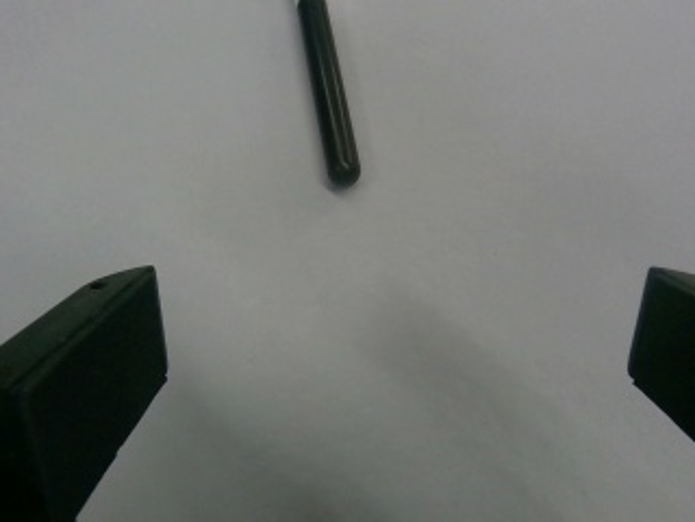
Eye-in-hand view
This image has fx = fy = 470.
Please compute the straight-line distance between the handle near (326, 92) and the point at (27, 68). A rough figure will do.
12 cm.
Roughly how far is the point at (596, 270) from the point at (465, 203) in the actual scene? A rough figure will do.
5 cm.
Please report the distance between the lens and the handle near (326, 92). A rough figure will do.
17 cm.
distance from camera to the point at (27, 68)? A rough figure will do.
19 cm.
